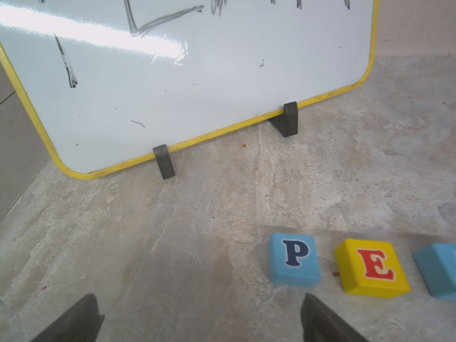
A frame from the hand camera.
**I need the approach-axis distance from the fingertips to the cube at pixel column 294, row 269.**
Approx. 3.4 cm

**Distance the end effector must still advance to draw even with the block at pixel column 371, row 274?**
Approx. 2.8 cm

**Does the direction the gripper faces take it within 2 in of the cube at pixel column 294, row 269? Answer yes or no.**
No

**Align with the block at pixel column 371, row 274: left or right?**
Right

